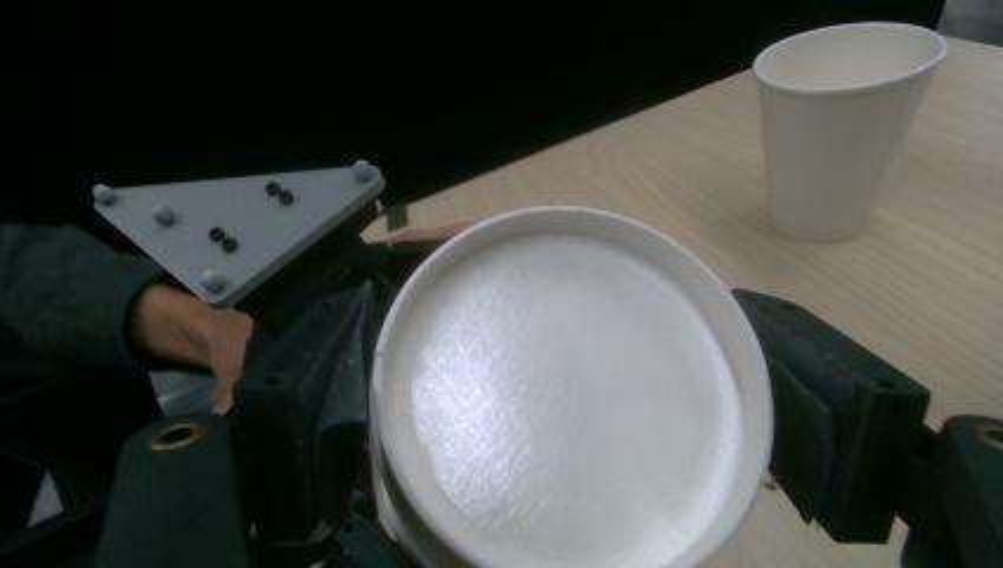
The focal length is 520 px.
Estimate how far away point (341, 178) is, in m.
0.15
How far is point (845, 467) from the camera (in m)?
0.07
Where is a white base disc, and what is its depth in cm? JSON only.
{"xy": [568, 382], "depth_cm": 8.5}
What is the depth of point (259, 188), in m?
0.15
